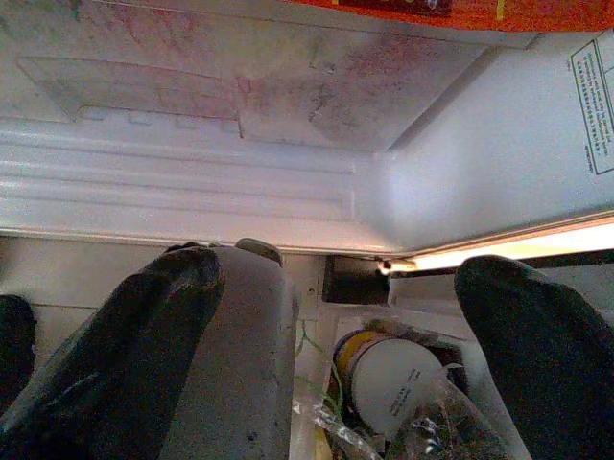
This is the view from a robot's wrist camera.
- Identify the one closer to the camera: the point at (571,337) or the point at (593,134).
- The point at (571,337)
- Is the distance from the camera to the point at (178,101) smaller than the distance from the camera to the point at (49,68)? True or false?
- False
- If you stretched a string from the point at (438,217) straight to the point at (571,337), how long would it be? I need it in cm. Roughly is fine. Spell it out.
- Thirty-one centimetres
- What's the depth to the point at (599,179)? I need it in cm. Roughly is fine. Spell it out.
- Nineteen centimetres
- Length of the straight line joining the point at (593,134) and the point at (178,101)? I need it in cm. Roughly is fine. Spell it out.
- Thirty-two centimetres
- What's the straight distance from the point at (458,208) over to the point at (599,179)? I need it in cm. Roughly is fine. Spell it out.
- Fourteen centimetres
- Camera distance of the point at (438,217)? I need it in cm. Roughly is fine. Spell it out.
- Thirty-six centimetres
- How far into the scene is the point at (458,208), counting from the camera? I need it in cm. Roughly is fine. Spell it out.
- Thirty-three centimetres
